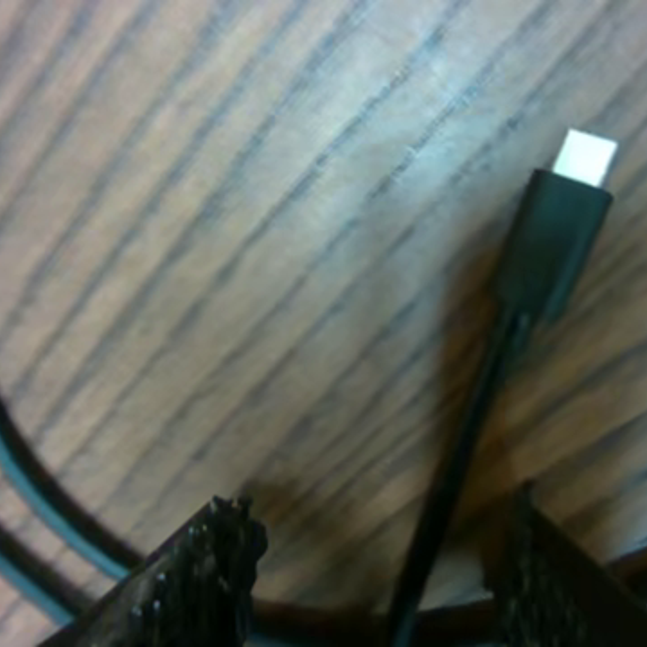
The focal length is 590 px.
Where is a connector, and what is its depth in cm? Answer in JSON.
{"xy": [567, 200], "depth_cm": 8.5}
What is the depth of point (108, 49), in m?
0.101
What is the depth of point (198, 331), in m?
0.105
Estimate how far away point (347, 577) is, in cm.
10.6
